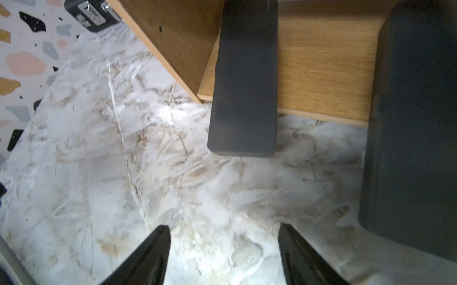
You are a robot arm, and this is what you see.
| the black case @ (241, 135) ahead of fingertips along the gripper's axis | 8 cm |
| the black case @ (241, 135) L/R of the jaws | right |
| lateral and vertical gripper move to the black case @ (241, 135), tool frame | right: 2 cm; up: 2 cm |
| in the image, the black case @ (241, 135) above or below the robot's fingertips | above |
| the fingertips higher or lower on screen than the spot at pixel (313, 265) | higher |
